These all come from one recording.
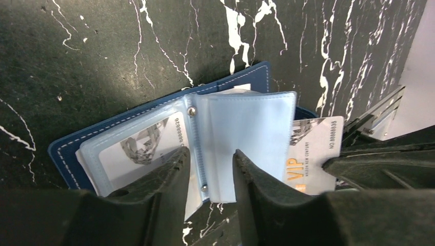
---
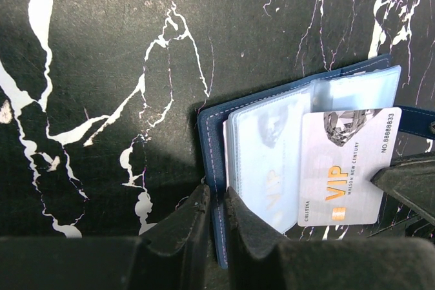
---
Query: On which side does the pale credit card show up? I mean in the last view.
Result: right
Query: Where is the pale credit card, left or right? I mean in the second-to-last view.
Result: right
